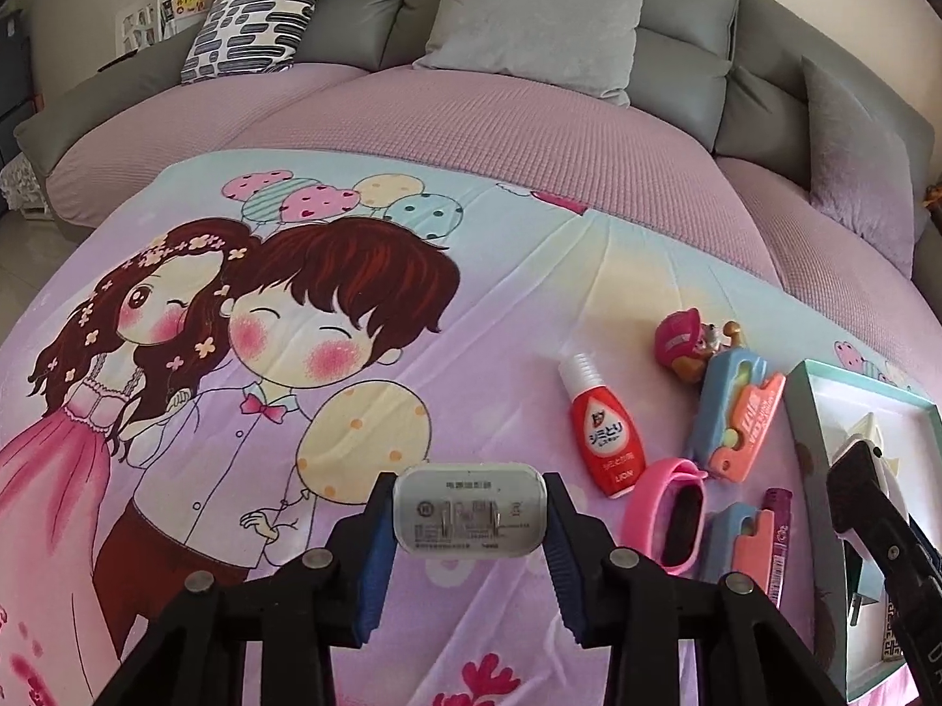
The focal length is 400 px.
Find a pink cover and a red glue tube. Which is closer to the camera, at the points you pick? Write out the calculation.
Pink cover: pixel (182, 123), depth ≈ 47.2 cm
Red glue tube: pixel (606, 434), depth ≈ 17.8 cm
Depths: 17.8 < 47.2
Answer: red glue tube
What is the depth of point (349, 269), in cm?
23.6
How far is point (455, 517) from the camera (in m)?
0.10
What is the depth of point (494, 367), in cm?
20.8
